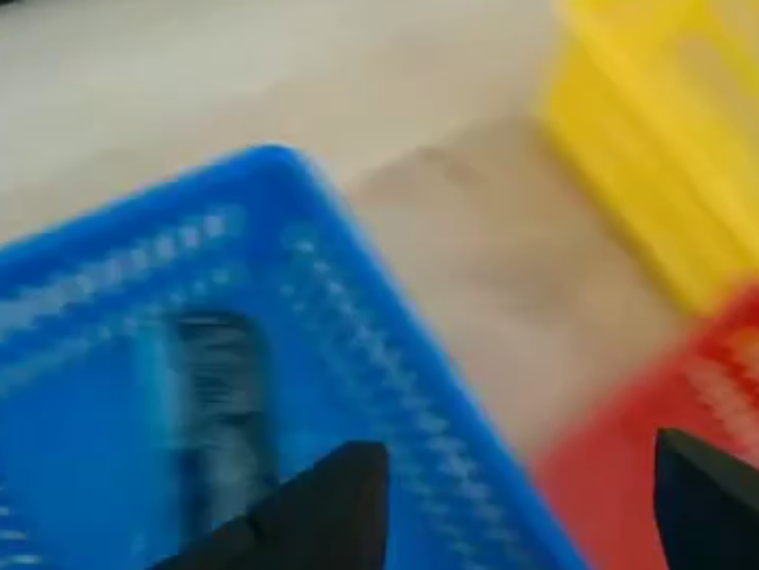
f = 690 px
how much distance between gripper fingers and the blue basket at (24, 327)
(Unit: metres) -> I'd put it at 0.132 metres.
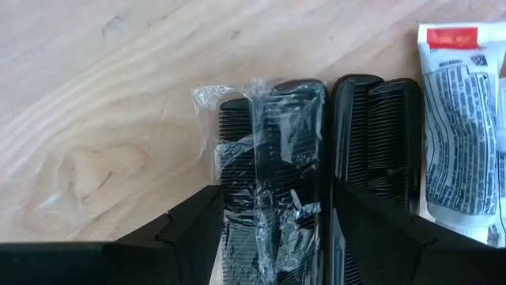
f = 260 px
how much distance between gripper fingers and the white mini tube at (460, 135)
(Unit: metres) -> I'd put it at 0.073 metres.
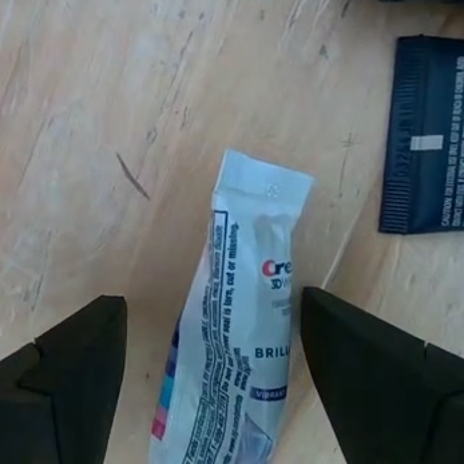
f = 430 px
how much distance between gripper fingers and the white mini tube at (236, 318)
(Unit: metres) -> I'd put it at 0.018 metres.
